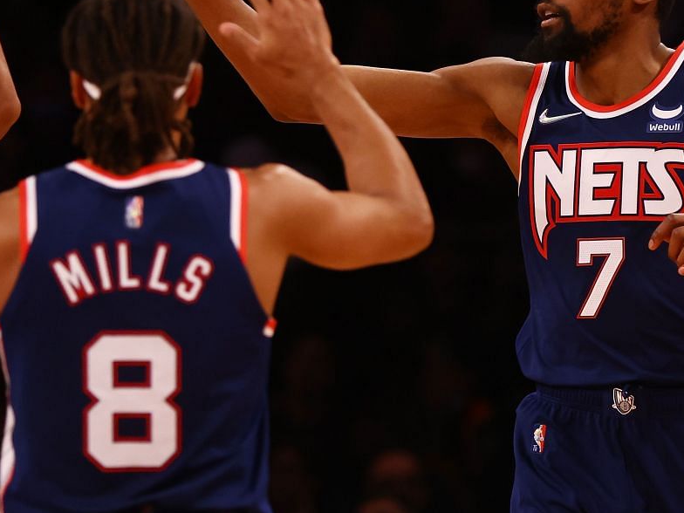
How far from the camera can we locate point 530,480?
35.4 ft

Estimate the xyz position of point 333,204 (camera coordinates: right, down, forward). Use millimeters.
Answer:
(-17, -104, 8441)

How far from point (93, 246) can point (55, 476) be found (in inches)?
18.5

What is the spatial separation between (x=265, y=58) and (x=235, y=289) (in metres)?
0.52

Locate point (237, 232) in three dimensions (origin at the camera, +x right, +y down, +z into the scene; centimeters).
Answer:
(-21, -5, 842)

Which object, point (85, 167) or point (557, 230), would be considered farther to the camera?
point (557, 230)

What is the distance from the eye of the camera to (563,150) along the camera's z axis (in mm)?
10873

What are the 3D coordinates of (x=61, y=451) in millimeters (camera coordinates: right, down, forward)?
(-562, 391, 8384)

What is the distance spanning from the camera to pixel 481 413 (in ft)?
73.8

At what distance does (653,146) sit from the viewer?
35.1 feet

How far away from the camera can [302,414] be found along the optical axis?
2312 cm

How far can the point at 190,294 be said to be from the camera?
8.35 m

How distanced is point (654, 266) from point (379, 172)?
228cm

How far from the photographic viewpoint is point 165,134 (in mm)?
8605

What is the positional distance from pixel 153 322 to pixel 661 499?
2562 mm

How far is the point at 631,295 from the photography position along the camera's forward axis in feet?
34.9

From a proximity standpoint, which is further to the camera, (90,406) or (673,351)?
(673,351)

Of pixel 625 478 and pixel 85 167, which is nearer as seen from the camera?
pixel 85 167

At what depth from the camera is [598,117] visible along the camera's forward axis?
428 inches

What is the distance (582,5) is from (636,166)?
1.89 ft

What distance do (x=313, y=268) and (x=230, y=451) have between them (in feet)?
50.7
